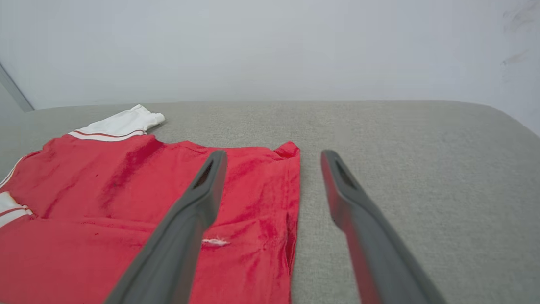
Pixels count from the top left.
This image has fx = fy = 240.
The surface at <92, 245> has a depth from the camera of 24.0 centimetres.
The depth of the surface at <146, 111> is 47.0 centimetres.
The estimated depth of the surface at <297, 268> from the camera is 21.2 centimetres.
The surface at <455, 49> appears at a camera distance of 51.2 centimetres.
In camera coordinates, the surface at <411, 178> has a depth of 27.8 centimetres.
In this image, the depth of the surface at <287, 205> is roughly 25.2 centimetres.
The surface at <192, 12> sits 54.9 centimetres from the camera.
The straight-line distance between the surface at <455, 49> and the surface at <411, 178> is 42.9 centimetres.
